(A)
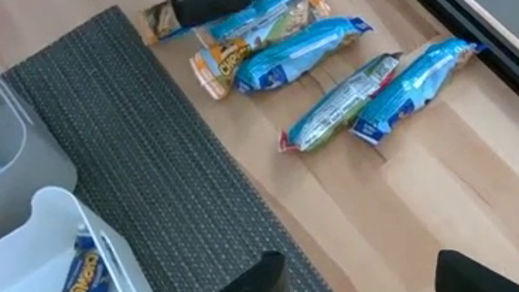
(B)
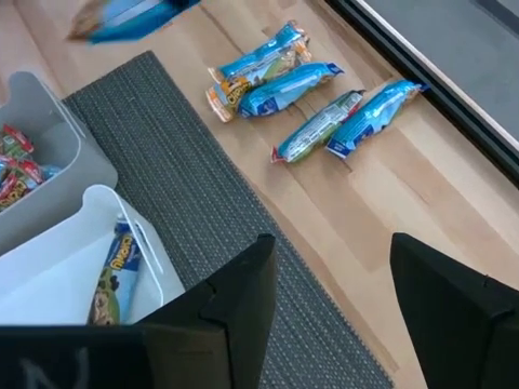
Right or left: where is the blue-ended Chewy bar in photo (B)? right
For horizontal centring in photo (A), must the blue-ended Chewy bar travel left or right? left
